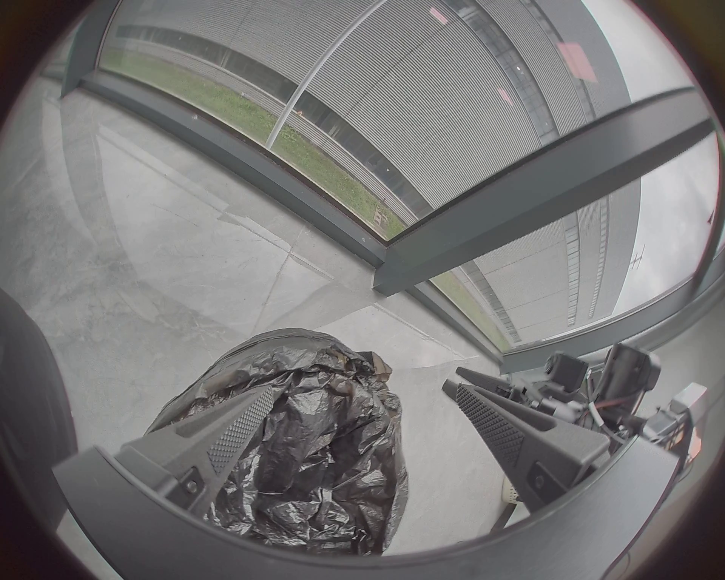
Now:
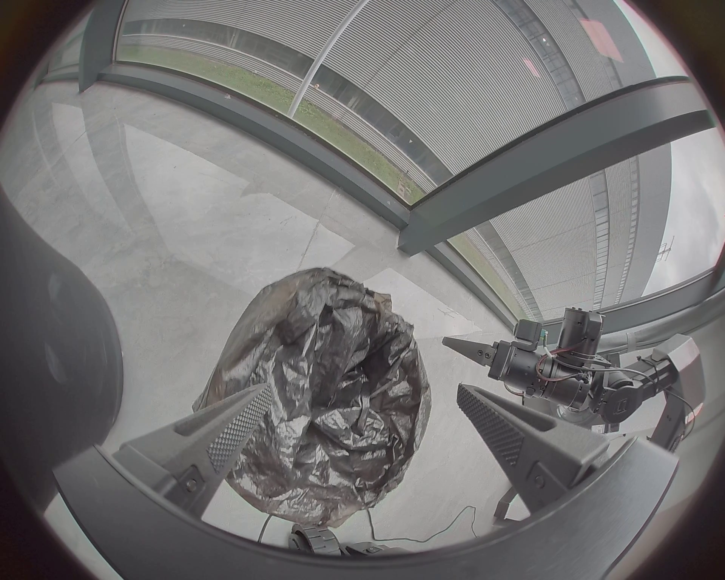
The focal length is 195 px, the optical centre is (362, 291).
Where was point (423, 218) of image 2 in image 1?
[401, 256]
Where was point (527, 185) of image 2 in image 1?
[516, 223]
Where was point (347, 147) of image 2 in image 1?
[319, 177]
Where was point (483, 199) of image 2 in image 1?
[467, 238]
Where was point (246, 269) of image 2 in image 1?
[196, 324]
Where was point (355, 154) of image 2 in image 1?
[328, 185]
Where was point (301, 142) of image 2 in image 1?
[269, 170]
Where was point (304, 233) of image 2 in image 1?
[266, 278]
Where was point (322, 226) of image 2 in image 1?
[287, 269]
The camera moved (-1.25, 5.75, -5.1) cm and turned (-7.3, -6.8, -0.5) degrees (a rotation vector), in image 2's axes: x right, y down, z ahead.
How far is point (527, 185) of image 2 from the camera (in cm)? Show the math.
Same point in image 1: (516, 223)
Lens distortion: too large to triangulate
Estimated depth: about 30.4 cm
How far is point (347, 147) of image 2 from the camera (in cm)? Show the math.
Same point in image 1: (319, 177)
Lens distortion: too large to triangulate
Estimated depth: about 49.3 cm
